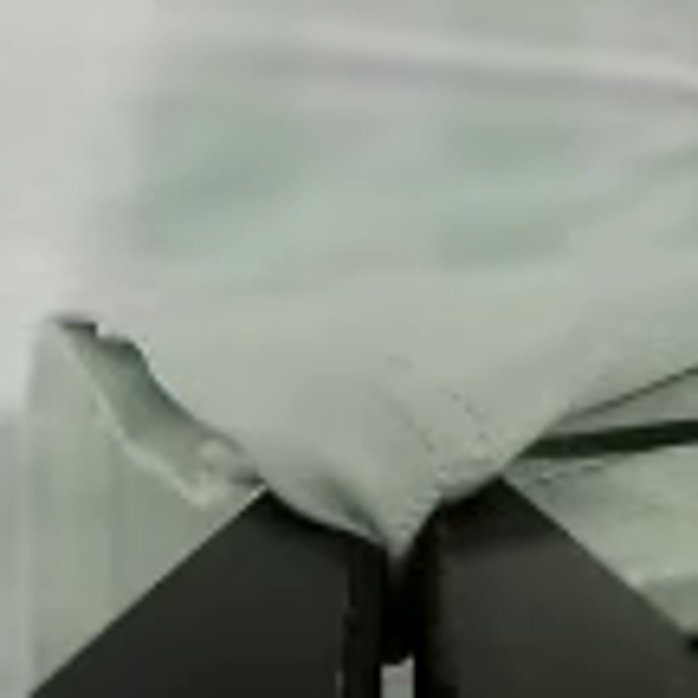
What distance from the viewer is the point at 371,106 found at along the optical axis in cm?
39.1

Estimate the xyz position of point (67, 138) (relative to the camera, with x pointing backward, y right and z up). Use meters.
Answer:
(-0.365, -0.066, 0.049)

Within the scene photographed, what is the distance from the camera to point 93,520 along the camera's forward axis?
361 mm

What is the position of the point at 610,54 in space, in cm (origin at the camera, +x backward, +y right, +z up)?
(-41.4, 7.1, 8.0)

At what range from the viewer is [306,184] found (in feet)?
1.27

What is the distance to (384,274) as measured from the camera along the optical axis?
0.40 metres

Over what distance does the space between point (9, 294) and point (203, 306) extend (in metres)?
0.05

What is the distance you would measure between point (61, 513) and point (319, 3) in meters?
0.14

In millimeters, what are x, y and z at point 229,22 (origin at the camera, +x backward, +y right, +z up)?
(-377, -29, 80)

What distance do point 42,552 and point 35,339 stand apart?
49mm

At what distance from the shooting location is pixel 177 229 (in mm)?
375

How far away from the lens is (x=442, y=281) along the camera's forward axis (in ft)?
1.31

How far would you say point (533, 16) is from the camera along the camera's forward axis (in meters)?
0.41

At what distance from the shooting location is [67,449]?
0.36m

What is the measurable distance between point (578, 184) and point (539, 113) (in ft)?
0.07

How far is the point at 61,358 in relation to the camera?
1.188ft

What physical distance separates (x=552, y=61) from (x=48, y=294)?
14.6 cm

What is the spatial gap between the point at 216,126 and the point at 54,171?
41 mm
